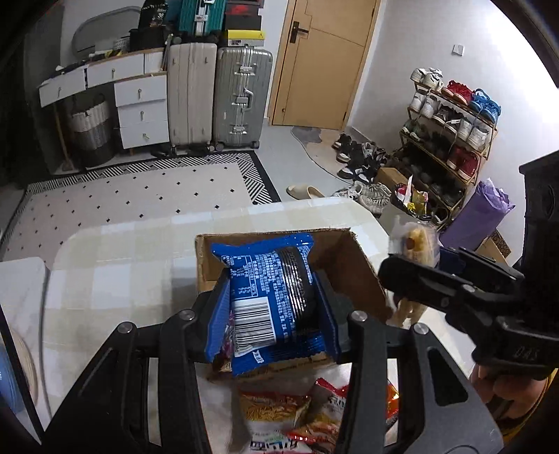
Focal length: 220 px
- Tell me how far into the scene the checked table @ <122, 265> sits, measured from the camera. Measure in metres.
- It's 0.33 m away.
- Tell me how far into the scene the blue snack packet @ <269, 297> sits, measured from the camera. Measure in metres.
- It's 0.10 m away.
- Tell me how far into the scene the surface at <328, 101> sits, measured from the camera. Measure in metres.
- It's 2.40 m away.
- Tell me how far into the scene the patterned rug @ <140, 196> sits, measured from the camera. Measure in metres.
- It's 1.22 m away.
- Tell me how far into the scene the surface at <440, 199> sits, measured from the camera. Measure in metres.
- It's 1.45 m away.
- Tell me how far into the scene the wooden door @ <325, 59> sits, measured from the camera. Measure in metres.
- It's 1.95 m away.
